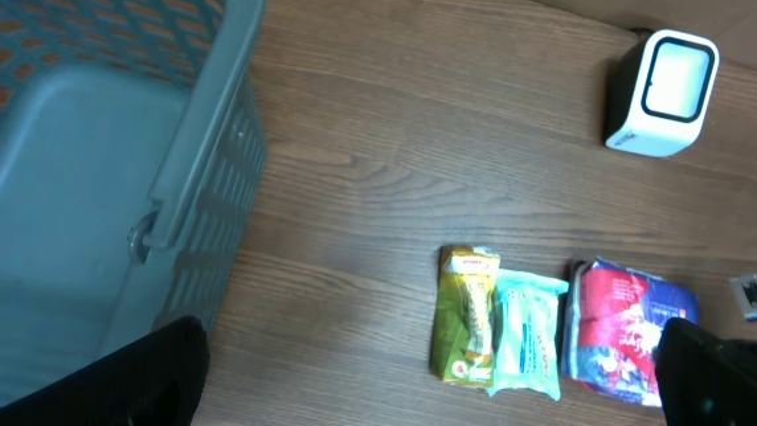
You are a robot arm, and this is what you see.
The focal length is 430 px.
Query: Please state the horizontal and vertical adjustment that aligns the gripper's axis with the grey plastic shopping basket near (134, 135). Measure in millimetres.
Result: left: 290mm / down: 67mm
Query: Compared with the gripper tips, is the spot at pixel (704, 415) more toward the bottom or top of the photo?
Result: bottom
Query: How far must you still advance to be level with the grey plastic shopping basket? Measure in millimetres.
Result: 334mm
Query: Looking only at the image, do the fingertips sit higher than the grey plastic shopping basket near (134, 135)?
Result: no
